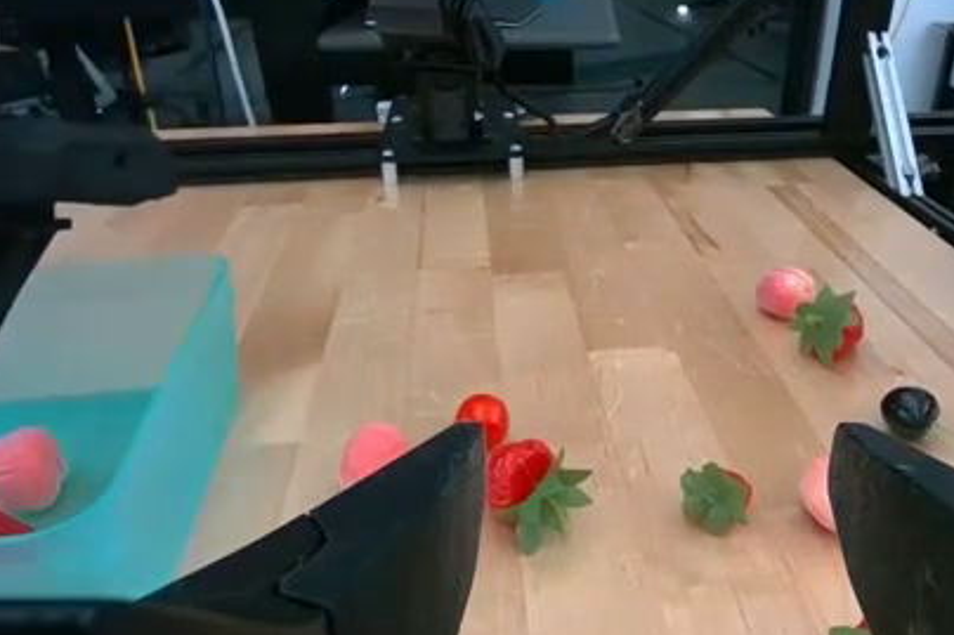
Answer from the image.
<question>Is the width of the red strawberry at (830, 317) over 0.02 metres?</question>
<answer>yes</answer>
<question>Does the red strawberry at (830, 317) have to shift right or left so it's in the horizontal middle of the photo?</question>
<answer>left</answer>
